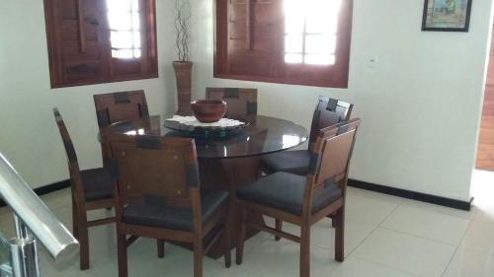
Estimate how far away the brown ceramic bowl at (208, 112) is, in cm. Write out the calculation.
Edges: (191, 107), (226, 107)
Physical size: about 21.8 cm
Size in the image = 226 - 191 = 35 px
Focal length: about 440 px
Depth = focal length * physical size / size in the image = 440 * 21.8 / 35 = 274.1 cm
